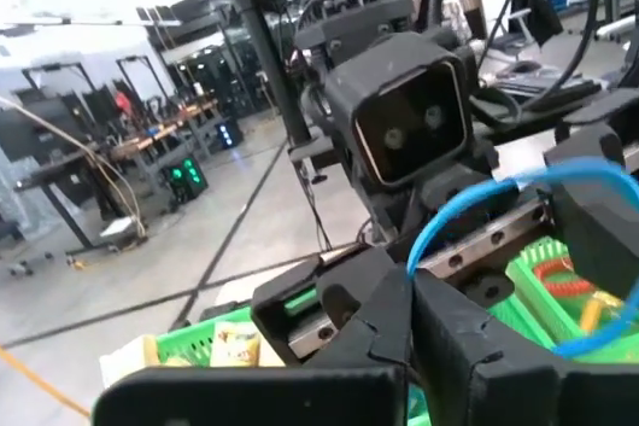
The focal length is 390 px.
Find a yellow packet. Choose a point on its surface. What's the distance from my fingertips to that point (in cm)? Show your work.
Where the fingertips would meet: pixel (409, 281), depth ≈ 11.0 cm
Yellow packet: pixel (238, 336), depth ≈ 27.2 cm
Forward = object depth − fingertip depth = 27.2 − 11.0 = 16.2 cm
Right of the fingertips ≈ -10.5 cm
Down from the fingertips ≈ 6.7 cm
Distance = √(forward² + right² + down²) = √(16.2² + (-10.5)² + 6.7²) = 20.4 cm
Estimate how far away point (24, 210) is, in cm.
417.1
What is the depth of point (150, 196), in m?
4.220
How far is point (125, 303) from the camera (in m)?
2.745
